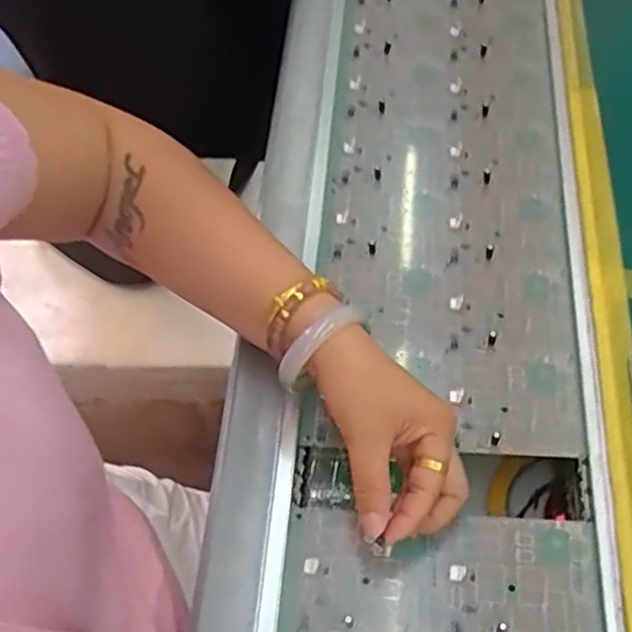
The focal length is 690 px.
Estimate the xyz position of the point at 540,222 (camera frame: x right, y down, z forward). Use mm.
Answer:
(169, -69, 518)

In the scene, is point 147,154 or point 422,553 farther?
point 147,154

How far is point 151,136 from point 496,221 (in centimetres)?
24.7

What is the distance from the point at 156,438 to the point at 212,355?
13.8cm

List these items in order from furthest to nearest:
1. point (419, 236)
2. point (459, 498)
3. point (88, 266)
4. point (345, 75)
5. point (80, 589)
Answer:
point (88, 266) > point (345, 75) > point (419, 236) > point (459, 498) > point (80, 589)

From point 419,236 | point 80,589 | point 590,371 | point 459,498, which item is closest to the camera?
point 80,589

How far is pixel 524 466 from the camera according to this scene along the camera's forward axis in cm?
48.7

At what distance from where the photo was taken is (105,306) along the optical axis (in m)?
0.764

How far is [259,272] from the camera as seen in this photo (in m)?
0.409

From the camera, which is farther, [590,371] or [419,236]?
[419,236]

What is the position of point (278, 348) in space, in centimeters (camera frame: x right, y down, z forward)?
(-2.1, 2.0, 40.8)

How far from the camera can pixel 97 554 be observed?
1.022ft

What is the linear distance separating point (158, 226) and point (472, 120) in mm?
287

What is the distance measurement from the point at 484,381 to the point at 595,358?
0.245ft

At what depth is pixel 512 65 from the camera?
24.37 inches

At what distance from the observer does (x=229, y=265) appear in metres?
0.414

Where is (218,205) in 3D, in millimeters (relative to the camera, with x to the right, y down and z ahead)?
(-56, -64, 433)

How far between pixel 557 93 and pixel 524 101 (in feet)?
0.098

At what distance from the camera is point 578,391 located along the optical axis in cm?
43.7

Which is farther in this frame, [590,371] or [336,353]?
[590,371]

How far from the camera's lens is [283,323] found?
39.5 centimetres

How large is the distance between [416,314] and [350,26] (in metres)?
0.314

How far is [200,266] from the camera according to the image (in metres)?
0.424
